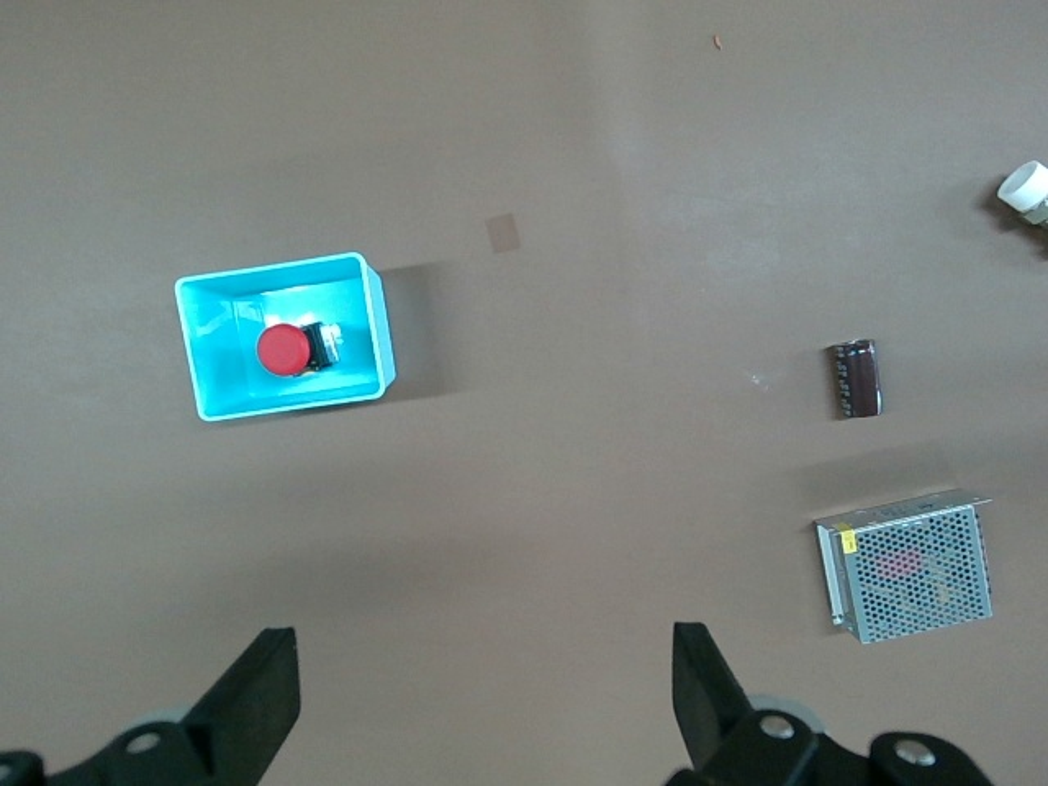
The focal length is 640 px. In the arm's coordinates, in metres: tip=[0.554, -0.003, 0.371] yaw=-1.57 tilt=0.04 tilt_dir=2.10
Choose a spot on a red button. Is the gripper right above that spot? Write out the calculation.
Red button: pixel (282, 343)
Where the gripper would land: (532, 425)
Error right in the picture ≈ -0.179 m
Error up in the picture ≈ 0.075 m
Picture right, in the arm's axes = (cos(yaw), sin(yaw)) = (cos(-1.57), sin(-1.57)) = (0.001, -1.000)
Picture up, in the arm's axes = (-sin(yaw), cos(yaw)) = (1.000, 0.001)
Move = error right × picture right + error up × picture up = -0.179 × (0.001, -1.000) + 0.075 × (1.000, 0.001) = (0.075, 0.179) m
Goal = tip + move = (0.554, -0.003) + (0.075, 0.179) = (0.629, 0.176) m
Length of the move = √(0.075² + 0.179²) = 0.194 m
Lined up (within 0.02 m)? 0.194 ≥ 0.02, so no
